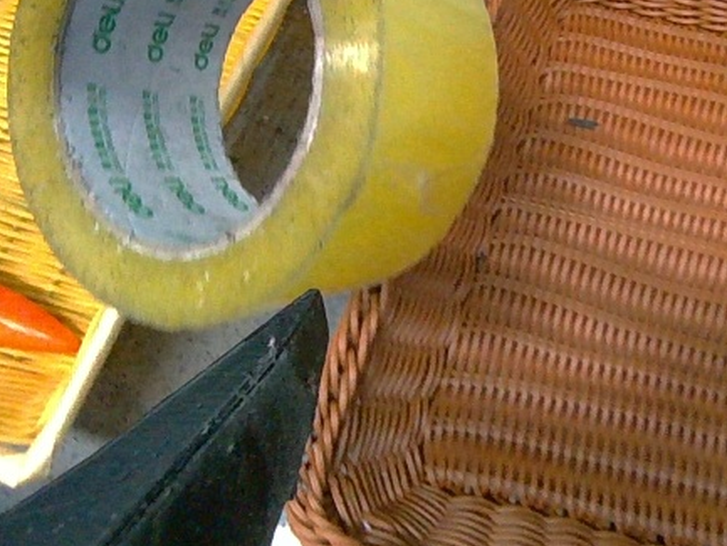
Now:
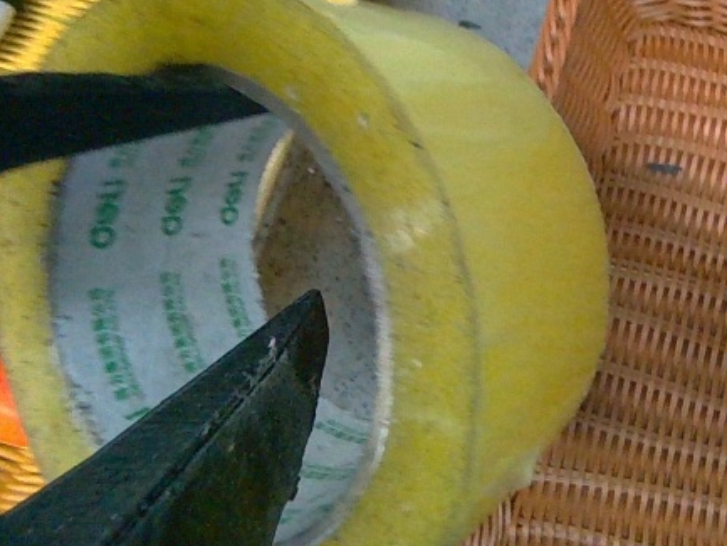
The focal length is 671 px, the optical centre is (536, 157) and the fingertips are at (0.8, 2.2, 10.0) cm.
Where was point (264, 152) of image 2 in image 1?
[235, 11]
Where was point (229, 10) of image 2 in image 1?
out of view
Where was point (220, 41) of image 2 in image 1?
out of view
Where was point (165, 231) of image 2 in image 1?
[149, 56]
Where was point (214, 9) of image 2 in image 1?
out of view
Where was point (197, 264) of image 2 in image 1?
[172, 92]
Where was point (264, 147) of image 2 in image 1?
[236, 6]
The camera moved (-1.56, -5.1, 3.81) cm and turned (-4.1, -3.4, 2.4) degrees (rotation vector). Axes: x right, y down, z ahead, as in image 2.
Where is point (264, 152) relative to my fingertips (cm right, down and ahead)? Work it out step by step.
Match in image 1: (235, 11)
Lens distortion: small
Corrected for the turn = (235, 11) rotated by (4.1, 3.4, -2.4) degrees = (270, -24)
Disparity in y = -24 - 152 = -176 px
Pixels from centre = -24 - 157 = -181 px
Depth = (focal length * move down - pixels from centre * move ahead) / disparity = (671 * (-5.1) - (-181) * 3.81) / (-176) = (-3422.1 - (-689.61)) / (-176) = -2732.49 / (-176) = 15.5 cm
Right of the camera = (x - centre x) * depth / focal length = (264 - 536) * 15.5 / 671 = -6.3 cm
Down from the camera = (y - centre y) * depth / focal length = (152 - 157) * 15.5 / 671 = -0.1 cm
Offset = (right, down, depth) - fingertips = (-6.3, -0.1, 15.5) - (0.8, 2.2, 10.0) = (-7.1, -2.3, 5.5) cm
If I closed now, would that point be between the fingertips? no
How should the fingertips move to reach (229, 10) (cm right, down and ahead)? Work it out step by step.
Match in image 1: out of view, so can't triangulate
Depth ≈ 10.3 cm
Right of the camera = (x - centre x) * depth / focal length = (229 - 536) * 10.3 / 671 = -4.7 cm
Down from the camera = (y - centre y) * depth / focal length = (10 - 157) * 10.3 / 671 = -2.3 cm
Offset = (right, down, depth) - fingertips = (-4.7, -2.3, 10.3) - (0.8, 2.2, 10.0) = (-5.5, -4.5, 0.3) cm
If I closed now, would that point be between the fingertips? no
